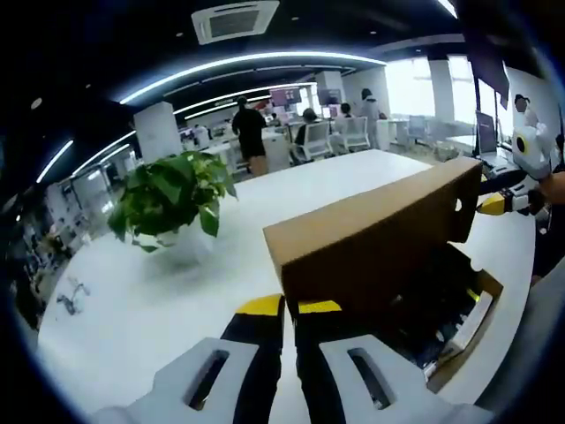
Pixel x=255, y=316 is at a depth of 8.2cm.
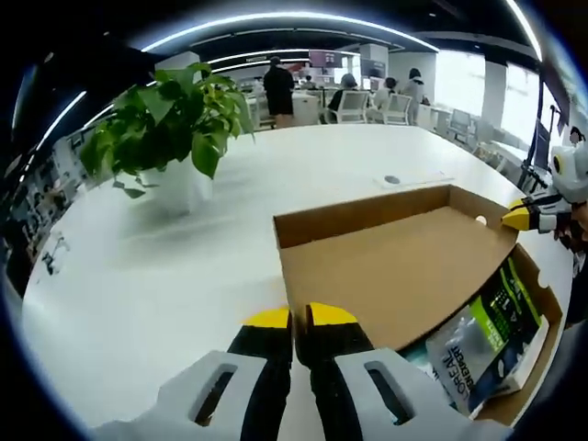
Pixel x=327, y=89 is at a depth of 253.1cm.
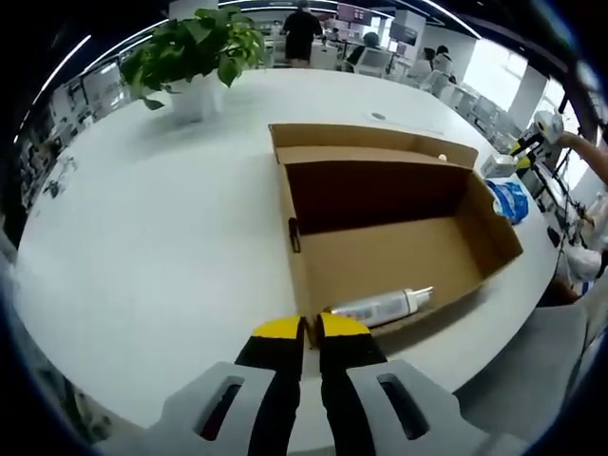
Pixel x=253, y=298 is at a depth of 19.3cm.
